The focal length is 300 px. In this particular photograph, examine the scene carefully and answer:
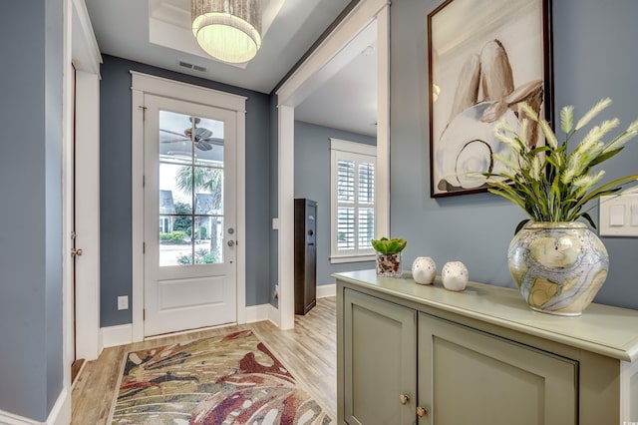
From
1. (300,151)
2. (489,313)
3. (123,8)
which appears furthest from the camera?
(300,151)

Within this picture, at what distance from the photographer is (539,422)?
725mm

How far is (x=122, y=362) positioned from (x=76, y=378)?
0.29 meters

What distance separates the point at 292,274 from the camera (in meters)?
3.19

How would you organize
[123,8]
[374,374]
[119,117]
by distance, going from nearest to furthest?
[374,374]
[123,8]
[119,117]

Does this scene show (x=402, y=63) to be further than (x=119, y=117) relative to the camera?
No

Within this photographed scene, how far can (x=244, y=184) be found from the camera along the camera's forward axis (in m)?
3.27

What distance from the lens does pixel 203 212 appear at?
10.00 feet

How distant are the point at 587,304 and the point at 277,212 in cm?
273

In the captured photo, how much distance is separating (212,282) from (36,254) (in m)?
1.84

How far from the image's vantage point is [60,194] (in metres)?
1.58

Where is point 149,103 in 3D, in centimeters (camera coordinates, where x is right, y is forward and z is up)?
(-162, 284, 104)

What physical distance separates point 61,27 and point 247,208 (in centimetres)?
205

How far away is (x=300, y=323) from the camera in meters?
3.27

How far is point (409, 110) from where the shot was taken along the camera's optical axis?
1.60 m

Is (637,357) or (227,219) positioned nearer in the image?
(637,357)

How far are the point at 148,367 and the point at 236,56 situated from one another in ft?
7.62

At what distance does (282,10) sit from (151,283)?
2.60 metres

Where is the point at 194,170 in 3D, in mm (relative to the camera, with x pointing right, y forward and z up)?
(-1260, 3014, 430)

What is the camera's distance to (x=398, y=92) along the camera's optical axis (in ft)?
5.47

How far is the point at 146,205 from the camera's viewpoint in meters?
2.81

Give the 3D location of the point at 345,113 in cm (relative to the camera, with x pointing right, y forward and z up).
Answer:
(36, 399, 133)

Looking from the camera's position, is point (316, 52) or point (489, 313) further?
point (316, 52)
